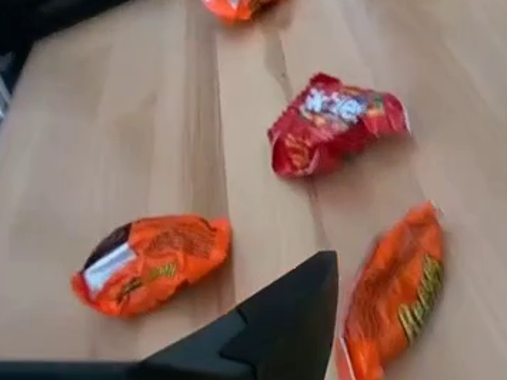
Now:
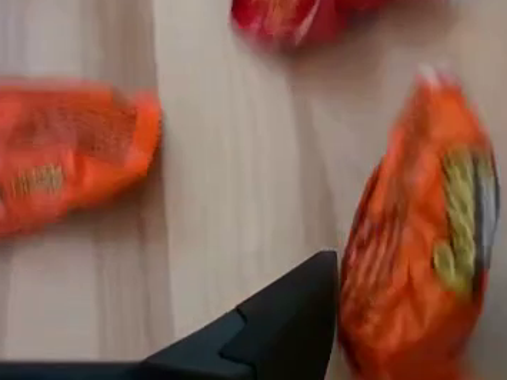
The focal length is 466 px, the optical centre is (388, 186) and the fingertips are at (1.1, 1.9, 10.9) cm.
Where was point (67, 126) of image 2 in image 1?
[179, 239]
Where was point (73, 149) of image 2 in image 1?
[182, 252]
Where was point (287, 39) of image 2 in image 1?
[305, 173]
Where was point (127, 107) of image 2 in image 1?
[212, 224]
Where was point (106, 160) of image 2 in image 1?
[200, 256]
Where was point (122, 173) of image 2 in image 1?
[209, 263]
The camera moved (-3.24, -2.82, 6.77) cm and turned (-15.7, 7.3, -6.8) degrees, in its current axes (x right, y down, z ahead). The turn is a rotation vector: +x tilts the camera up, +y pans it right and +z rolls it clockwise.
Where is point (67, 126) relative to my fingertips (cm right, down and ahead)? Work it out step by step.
Same point in image 1: (179, 239)
Lens distortion: small
With the camera's turn undone = (179, 239) rotated by (15.7, -7.3, 6.8) degrees = (102, 78)
Shift in y = 78 − 126 = -48 px
Pixels from centre = 78 − 186 = -108 px
Depth = (focal length × move down − pixels from centre × move ahead) ÷ shift = (466 × (-2.82) − (-108) × 6.77) ÷ (-48) = (-1314.12 − (-731.16)) ÷ (-48) = -582.96 ÷ (-48) = 12.1 cm
Right of the camera ≈ -8.5 cm
Down from the camera ≈ -1.6 cm
From the fingertips = (right, down, depth) − fingertips = (-8.5, -1.6, 12.1) − (1.1, 1.9, 10.9) = (-9.6, -3.5, 1.2) cm
Between the fingers? no
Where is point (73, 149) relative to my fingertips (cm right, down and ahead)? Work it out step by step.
Same point in image 1: (182, 252)
Lens distortion: small
With the camera's turn undone = (182, 252) rotated by (15.7, -7.3, 6.8) degrees = (105, 93)
Shift in y = 93 − 149 = -56 px
Pixels from centre = 93 − 186 = -93 px
Depth = (focal length × move down − pixels from centre × move ahead) ÷ shift = (466 × (-2.82) − (-93) × 6.77) ÷ (-56) = (-1314.12 − (-629.61)) ÷ (-56) = -684.51 ÷ (-56) = 12.2 cm
Right of the camera = (x − centre x) × depth ÷ focal length = (73 − 388) × 12.2 ÷ 466 = -8.2 cm
Down from the camera = (y − centre y) × depth ÷ focal length = (149 − 186) × 12.2 ÷ 466 = -1.0 cm
From the fingertips = (right, down, depth) − fingertips = (-8.2, -1.0, 12.2) − (1.1, 1.9, 10.9) = (-9.3, -2.9, 1.3) cm
Between the fingers? no
